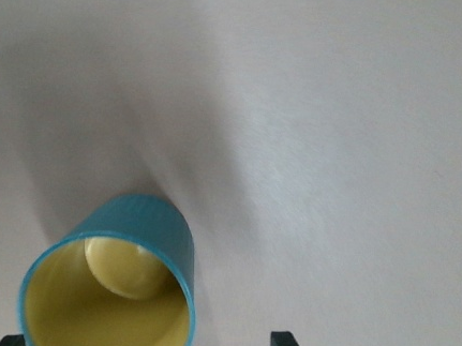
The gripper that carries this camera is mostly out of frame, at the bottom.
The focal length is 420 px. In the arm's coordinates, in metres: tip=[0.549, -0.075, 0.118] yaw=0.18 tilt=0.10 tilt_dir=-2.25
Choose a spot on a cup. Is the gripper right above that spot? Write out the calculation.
Cup: pixel (107, 310)
Spot straight below the gripper: (171, 248)
Offset right in the image ≈ -0.037 m
Offset up in the image ≈ -0.028 m
Image right, in the arm's axes = (cos(yaw), sin(yaw)) = (cos(0.18), sin(0.18)) = (0.984, 0.179)
Image up, in the arm's axes = (-sin(yaw), cos(yaw)) = (-0.179, 0.984)
Move = offset right × image right + offset up × image up = -0.037 × (0.984, 0.179) + (-0.028) × (-0.179, 0.984) = (-0.031, -0.034) m
Target = tip + move = (0.549, -0.075) + (-0.031, -0.034) = (0.518, -0.109) m
Length of the move = √((-0.031)² + (-0.034)²) = 0.046 m
Lined up (within 0.02 m)? 0.046 ≥ 0.02, so no
